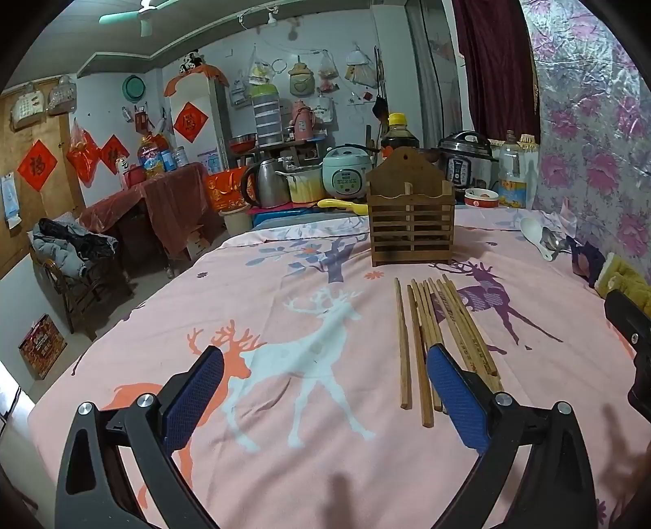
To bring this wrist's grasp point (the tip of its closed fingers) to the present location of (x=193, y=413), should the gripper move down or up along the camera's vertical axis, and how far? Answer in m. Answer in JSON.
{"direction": "down", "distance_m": 0.017}

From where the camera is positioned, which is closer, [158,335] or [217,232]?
[158,335]

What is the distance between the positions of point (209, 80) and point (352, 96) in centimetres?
141.6

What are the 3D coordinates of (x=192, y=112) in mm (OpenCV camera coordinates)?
(-1318, -1610, 1802)

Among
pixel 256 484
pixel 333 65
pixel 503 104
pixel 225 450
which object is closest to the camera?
pixel 256 484

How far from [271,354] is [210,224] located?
7.152ft

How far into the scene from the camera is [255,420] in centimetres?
17.1

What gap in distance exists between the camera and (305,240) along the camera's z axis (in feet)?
1.908

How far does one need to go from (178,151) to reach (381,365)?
2172mm

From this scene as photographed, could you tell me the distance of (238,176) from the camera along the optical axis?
185.6 centimetres

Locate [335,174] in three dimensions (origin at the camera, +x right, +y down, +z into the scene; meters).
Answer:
(0.033, -0.401, 0.927)

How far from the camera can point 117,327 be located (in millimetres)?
299

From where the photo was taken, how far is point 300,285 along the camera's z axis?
14.76 inches

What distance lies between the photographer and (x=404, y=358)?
0.220 meters

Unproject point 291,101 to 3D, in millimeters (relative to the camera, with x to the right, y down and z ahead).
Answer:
(-348, -1724, 2005)

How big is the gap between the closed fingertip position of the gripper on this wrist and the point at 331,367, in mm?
105

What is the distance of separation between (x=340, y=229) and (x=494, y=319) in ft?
1.431

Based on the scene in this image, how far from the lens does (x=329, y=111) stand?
2.001m

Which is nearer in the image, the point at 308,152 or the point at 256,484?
the point at 256,484

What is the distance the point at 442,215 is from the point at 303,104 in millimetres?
2025

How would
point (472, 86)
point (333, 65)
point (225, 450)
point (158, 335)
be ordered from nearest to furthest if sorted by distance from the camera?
point (225, 450), point (158, 335), point (472, 86), point (333, 65)

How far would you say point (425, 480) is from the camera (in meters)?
0.112

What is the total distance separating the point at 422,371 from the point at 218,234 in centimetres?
239.1

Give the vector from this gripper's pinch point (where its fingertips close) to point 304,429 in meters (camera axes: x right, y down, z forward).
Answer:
(-0.016, 0.081, 0.033)

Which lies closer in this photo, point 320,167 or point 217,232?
point 320,167

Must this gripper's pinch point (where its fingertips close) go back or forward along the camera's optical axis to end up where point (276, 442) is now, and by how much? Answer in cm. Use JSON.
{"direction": "forward", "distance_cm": 2.3}

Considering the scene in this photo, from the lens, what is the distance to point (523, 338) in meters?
0.205
